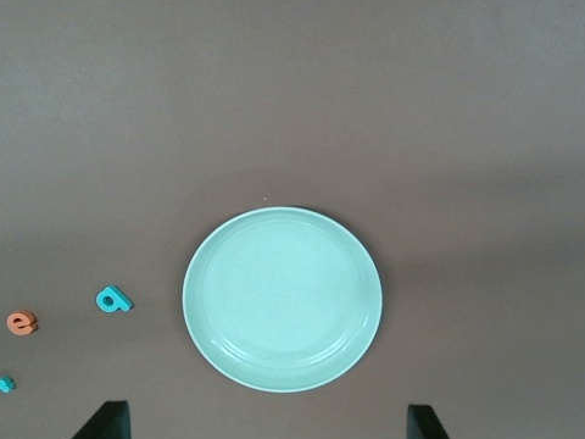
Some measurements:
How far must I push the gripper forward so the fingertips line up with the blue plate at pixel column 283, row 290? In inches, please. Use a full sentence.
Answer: The fingertips would come level with the blue plate at pixel column 283, row 290 after a forward move of 12.8 in.
